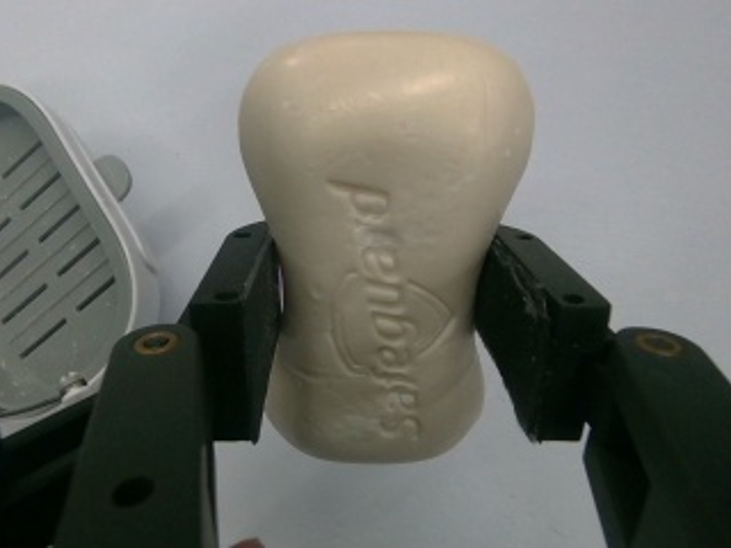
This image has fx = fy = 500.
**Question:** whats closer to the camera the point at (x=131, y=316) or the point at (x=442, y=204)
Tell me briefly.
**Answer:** The point at (x=442, y=204), it seems.

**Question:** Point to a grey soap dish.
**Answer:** (x=1, y=245)

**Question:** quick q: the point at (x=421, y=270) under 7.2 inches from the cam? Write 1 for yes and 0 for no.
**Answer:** 1

